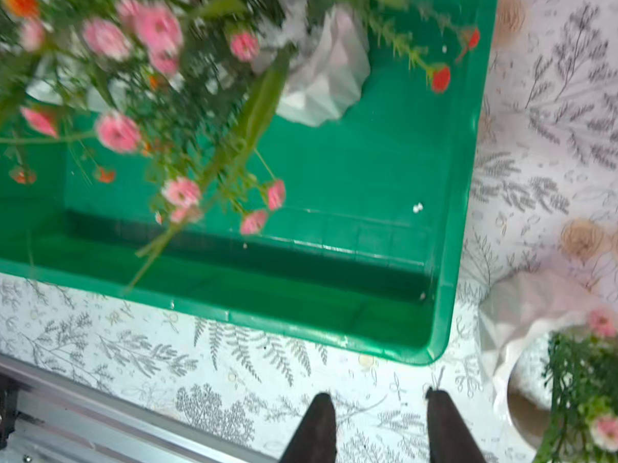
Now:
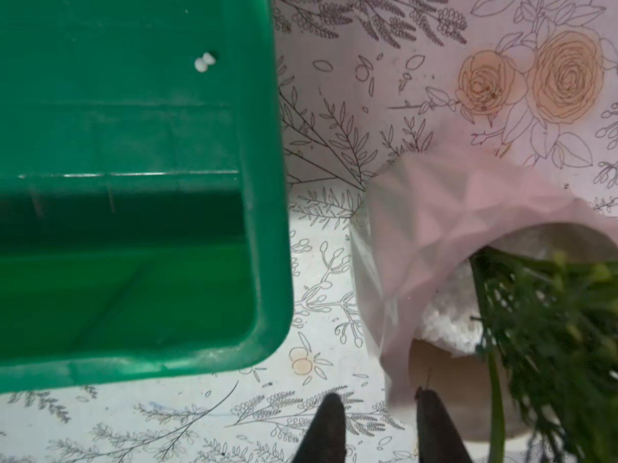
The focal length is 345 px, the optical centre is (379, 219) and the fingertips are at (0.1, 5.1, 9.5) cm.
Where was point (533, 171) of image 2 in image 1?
[615, 302]
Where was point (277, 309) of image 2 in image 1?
[440, 339]
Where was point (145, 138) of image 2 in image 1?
[379, 238]
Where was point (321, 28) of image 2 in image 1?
[479, 196]
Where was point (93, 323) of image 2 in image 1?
[346, 323]
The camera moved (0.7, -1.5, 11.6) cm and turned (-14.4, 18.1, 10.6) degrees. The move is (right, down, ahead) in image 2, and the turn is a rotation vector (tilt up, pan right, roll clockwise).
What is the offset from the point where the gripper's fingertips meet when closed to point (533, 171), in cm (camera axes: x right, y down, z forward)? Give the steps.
Same point in image 1: (615, 302)
Lens distortion: small
Corrected for the turn = (615, 302) rotated by (14.4, -18.1, -10.6) degrees = (480, 180)
Shift in x = 480 - 533 = -53 px
Pixels from centre = 480 - 379 = 101 px
Depth = (focal length · move right - pixels from centre · move ahead) / shift = (345 · 0.7 - 101 · 11.6) / (-53) = (241.5 - 1171.6) / (-53) = -930.1 / (-53) = 17.5 cm
Right of the camera = (x - centre x) · depth / focal length = (533 - 379) · 17.5 / 345 = 7.8 cm
Down from the camera = (y - centre y) · depth / focal length = (171 - 219) · 17.5 / 345 = -2.4 cm
From the fingertips = (right, down, depth) - fingertips = (7.8, -2.4, 17.5) - (0.1, 5.1, 9.5) = (7.7, -7.5, 8.0) cm
Would the fingertips close on that exact spot? no
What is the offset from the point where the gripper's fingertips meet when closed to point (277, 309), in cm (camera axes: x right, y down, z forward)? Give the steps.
Same point in image 1: (440, 339)
Lens distortion: small
Corrected for the turn = (440, 339) rotated by (14.4, -18.1, -10.6) degrees = (342, 244)
Shift in x = 342 - 277 = 65 px
Pixels from centre = 342 - 379 = -37 px
Depth = (focal length · move right - pixels from centre · move ahead) / shift = (345 · 0.7 - (-37) · 11.6) / 65 = (241.5 - (-429.2)) / 65 = 670.7 / 65 = 10.3 cm
Right of the camera ≈ -3.0 cm
Down from the camera ≈ 2.5 cm
From the fingertips = (right, down, depth) - fingertips = (-3.0, 2.5, 10.3) - (0.1, 5.1, 9.5) = (-3.1, -2.6, 0.8) cm
Would the fingertips close on that exact spot? no
